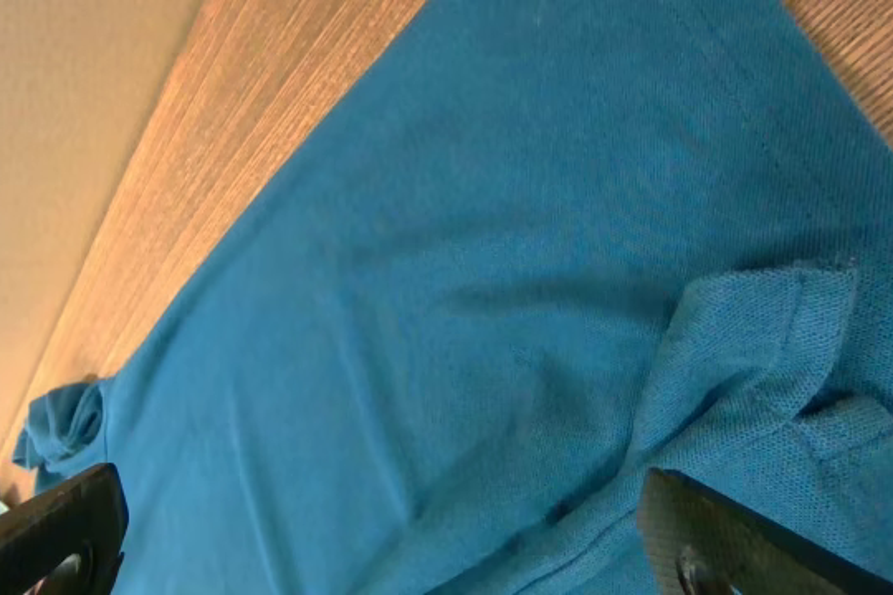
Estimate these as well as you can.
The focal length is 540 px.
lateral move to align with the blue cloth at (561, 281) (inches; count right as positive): 2.5
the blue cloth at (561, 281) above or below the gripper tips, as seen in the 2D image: above
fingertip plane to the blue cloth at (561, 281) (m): 0.115
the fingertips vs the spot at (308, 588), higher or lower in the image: higher
